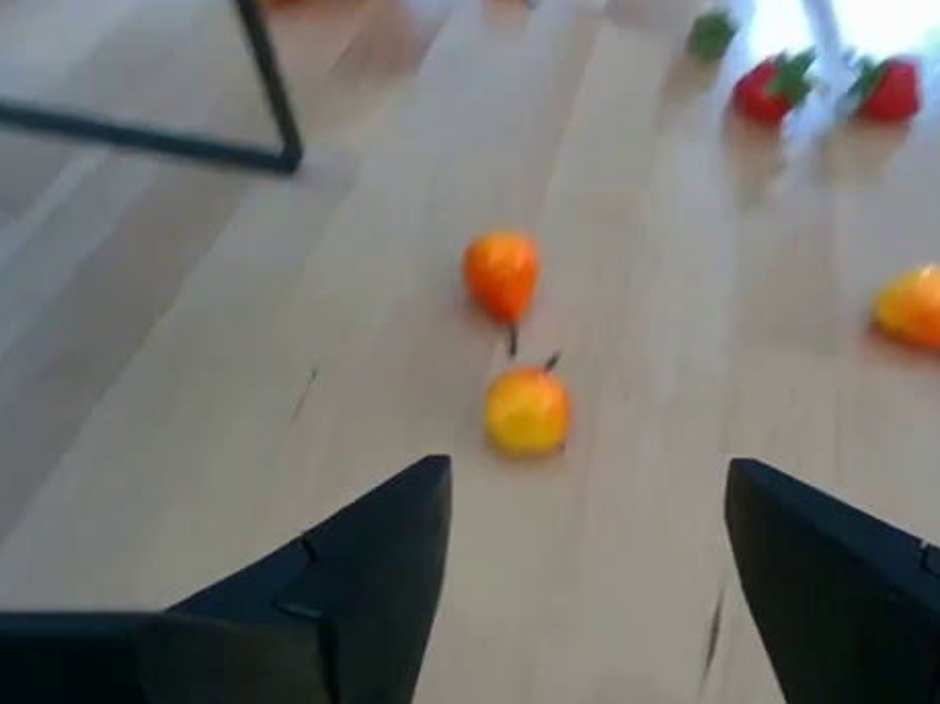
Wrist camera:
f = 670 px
> What's the remaining forward stroke to the orange-yellow fruit at (526, 413) (millimeters)? Digits only.
117
> With respect to the gripper, is the orange-yellow fruit at (526, 413) located on the left or on the right?
left
